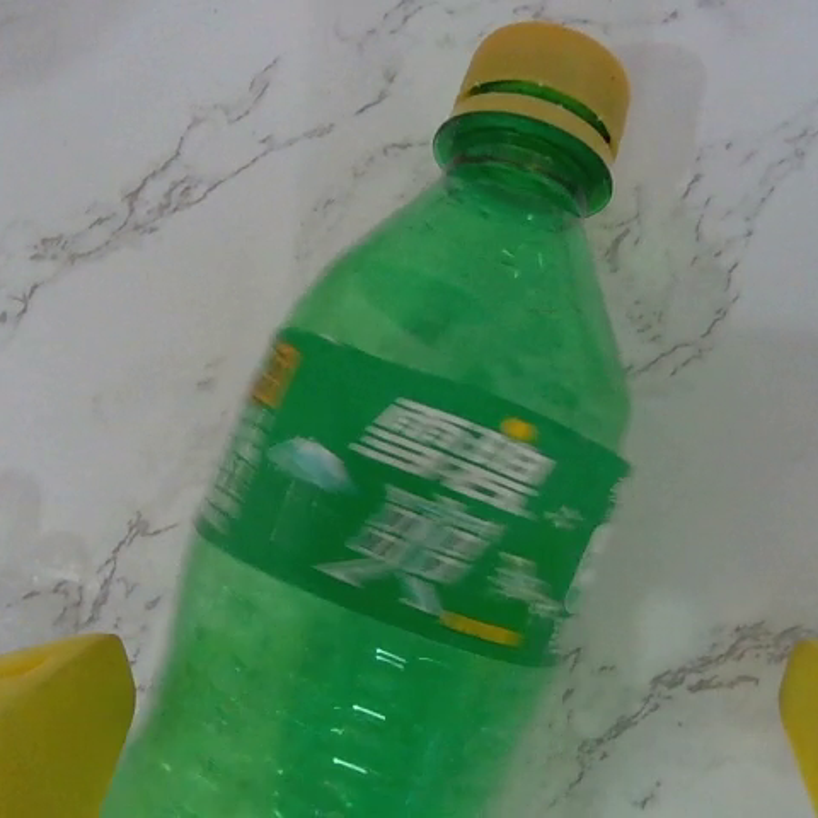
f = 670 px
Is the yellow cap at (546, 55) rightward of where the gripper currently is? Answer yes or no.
Yes.
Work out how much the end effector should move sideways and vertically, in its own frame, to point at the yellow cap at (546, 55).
Right: 16 mm and up: 81 mm.
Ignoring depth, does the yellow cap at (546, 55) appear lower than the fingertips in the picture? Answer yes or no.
No.
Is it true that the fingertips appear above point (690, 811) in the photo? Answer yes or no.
Yes.
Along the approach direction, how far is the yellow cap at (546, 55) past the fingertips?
69 mm.
